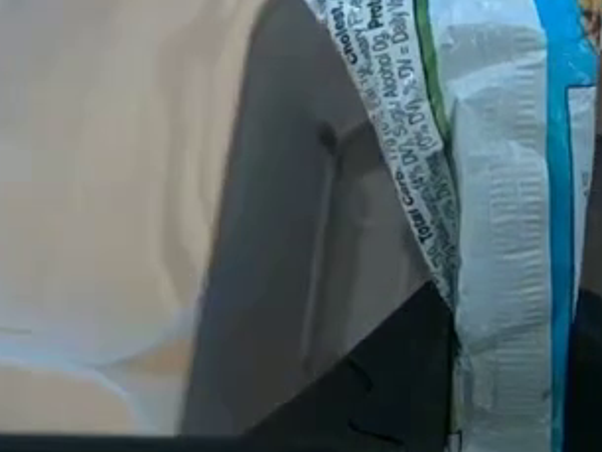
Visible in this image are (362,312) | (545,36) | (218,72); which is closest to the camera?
(545,36)

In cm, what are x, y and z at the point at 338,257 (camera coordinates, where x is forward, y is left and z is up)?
(21.9, -1.4, -1.1)

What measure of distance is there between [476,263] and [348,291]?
0.14 m

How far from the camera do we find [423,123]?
0.08 meters

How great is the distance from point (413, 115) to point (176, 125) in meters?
0.17

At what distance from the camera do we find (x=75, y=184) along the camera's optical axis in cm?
24.3

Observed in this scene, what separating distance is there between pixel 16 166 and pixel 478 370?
0.697 ft

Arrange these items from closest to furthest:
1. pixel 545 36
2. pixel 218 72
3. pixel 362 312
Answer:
pixel 545 36 → pixel 362 312 → pixel 218 72

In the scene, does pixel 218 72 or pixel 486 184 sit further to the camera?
pixel 218 72

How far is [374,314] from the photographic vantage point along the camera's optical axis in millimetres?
214

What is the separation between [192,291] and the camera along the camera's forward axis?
229mm

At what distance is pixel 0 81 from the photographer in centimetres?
25.6

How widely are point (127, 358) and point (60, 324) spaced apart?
1.03 inches

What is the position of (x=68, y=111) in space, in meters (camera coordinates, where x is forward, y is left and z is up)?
(0.249, 0.083, 0.042)

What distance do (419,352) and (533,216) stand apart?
22 millimetres

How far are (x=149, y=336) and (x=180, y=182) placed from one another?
5.4 cm

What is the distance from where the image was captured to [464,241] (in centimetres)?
7.7

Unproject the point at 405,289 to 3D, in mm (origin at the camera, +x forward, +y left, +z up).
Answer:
(213, -36, -21)

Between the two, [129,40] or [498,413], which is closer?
[498,413]

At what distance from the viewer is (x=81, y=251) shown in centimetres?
23.8

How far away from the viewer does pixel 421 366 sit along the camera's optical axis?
7.2cm

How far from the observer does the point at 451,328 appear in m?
0.09
